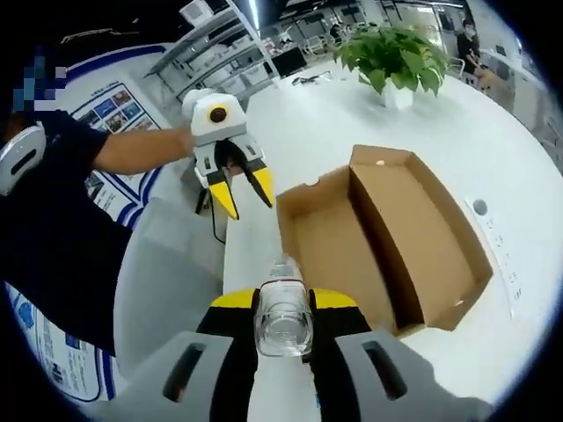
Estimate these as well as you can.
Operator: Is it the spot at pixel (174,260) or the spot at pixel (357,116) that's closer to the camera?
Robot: spot at pixel (174,260)
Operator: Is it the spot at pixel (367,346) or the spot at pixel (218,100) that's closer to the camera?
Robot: spot at pixel (367,346)
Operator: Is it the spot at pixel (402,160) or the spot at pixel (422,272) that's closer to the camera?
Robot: spot at pixel (422,272)
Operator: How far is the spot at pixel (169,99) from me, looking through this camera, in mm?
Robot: 1970
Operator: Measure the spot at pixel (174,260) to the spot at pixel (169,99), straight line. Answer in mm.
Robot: 2697
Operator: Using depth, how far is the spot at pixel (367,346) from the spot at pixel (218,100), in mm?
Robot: 265
